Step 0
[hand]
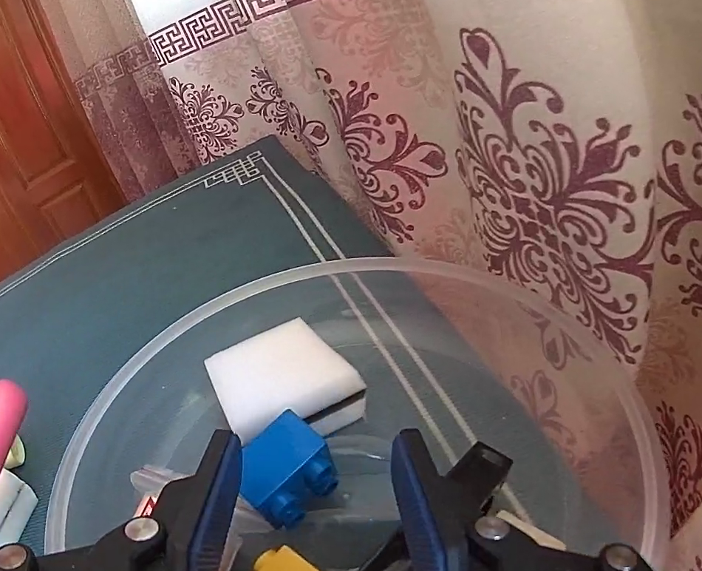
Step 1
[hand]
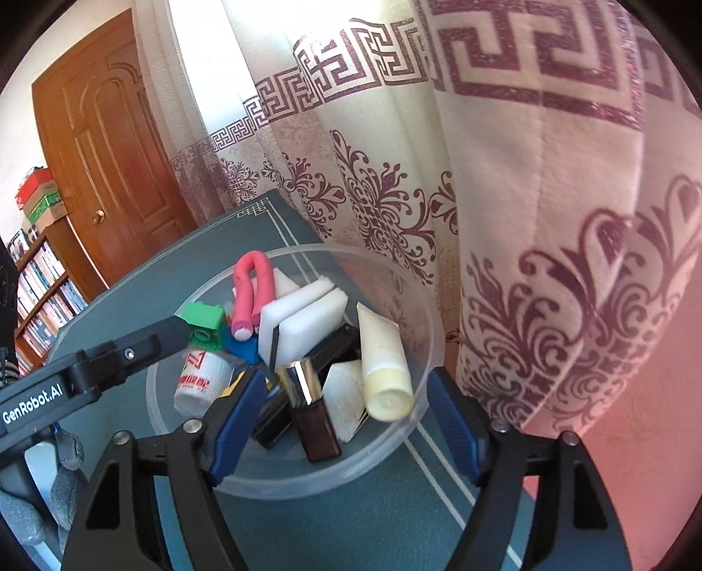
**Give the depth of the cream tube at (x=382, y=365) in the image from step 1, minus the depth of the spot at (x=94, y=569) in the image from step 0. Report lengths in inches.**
2.8 in.

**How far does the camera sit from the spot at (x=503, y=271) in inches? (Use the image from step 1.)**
About 2.8 in.

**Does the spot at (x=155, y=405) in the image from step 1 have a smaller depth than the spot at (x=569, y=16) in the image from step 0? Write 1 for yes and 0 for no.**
0

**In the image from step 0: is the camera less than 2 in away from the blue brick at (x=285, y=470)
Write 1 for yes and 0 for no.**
0

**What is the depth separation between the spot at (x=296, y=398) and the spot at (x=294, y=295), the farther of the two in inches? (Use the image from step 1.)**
About 1.2 in.

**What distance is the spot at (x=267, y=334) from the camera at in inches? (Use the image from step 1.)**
About 6.4 in.

